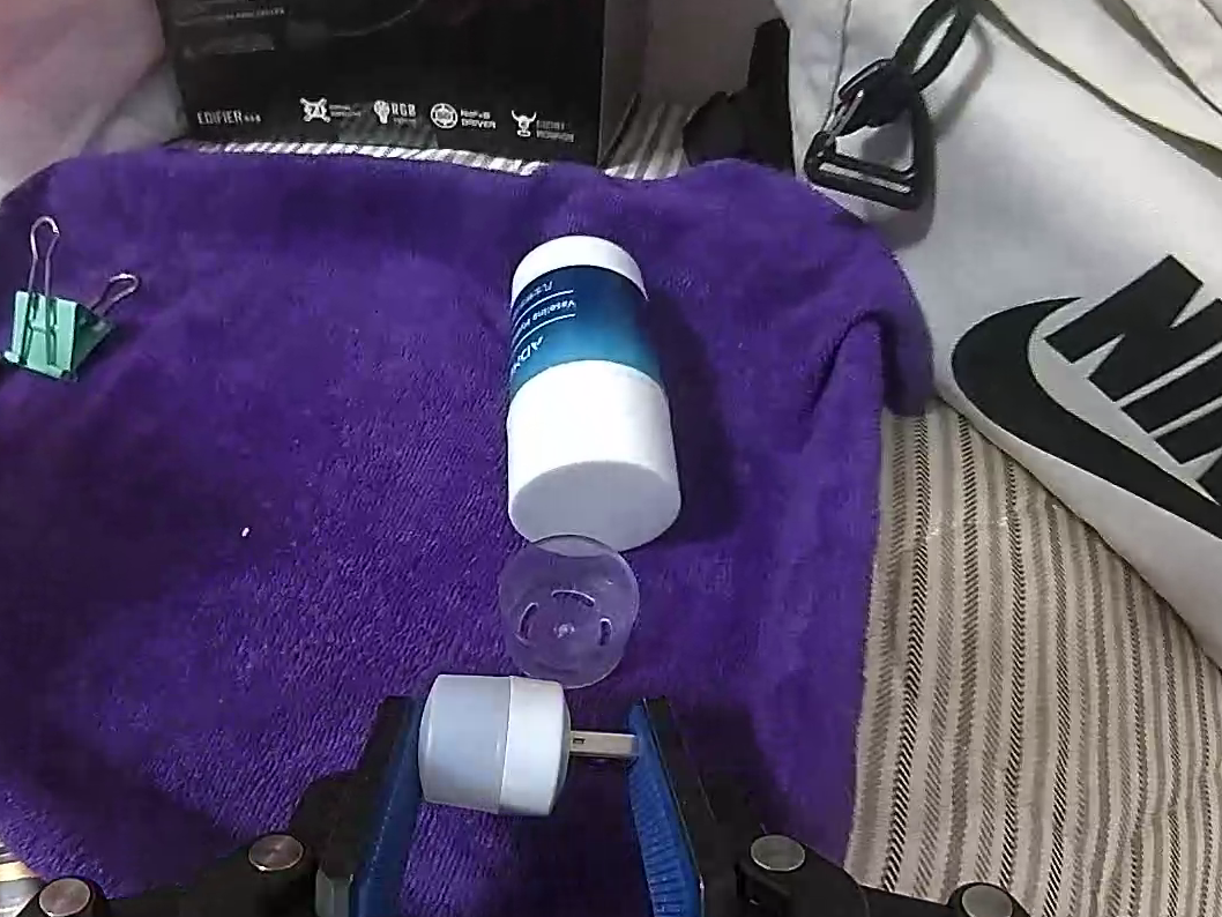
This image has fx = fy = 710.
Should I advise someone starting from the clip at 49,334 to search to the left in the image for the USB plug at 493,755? no
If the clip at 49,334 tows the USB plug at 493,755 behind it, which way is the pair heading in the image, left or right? left
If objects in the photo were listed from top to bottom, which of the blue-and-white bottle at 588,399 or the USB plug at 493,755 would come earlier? the blue-and-white bottle
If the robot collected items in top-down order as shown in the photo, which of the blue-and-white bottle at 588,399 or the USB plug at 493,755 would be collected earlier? the blue-and-white bottle
